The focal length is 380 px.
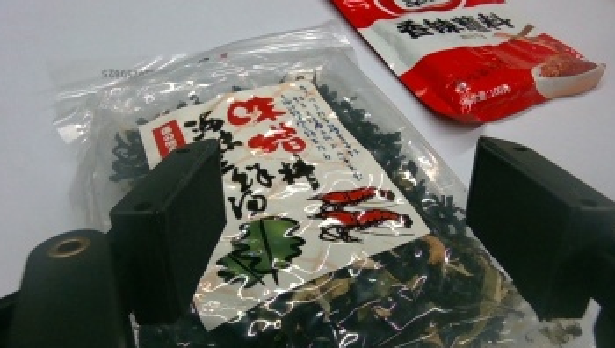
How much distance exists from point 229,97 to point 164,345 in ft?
0.429

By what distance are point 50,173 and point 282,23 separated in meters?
0.192

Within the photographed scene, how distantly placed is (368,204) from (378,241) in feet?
0.063

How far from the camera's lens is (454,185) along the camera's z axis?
194 millimetres

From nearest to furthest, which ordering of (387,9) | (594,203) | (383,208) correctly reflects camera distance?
(594,203) < (383,208) < (387,9)

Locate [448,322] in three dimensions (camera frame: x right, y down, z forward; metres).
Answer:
(0.054, 0.056, 0.141)

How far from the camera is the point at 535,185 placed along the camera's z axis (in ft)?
0.272

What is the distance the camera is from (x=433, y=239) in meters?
0.162

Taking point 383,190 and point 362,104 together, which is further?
point 362,104

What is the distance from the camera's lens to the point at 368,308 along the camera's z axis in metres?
0.137

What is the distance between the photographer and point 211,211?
3.90 inches

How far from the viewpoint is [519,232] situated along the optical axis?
0.088 m

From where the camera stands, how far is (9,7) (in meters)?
0.294

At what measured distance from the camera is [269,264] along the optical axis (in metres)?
0.142

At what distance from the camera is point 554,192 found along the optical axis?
7.8 centimetres

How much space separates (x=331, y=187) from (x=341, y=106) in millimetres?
69

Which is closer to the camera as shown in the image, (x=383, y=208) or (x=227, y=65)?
(x=383, y=208)

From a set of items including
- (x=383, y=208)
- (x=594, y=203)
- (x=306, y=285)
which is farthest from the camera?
(x=383, y=208)

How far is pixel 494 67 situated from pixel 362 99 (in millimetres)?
98

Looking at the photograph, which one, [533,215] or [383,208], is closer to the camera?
[533,215]

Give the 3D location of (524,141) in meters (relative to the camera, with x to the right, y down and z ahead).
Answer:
(0.137, -0.021, 0.234)

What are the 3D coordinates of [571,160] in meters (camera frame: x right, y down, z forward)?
(0.162, -0.008, 0.226)

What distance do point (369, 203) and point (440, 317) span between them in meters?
0.055
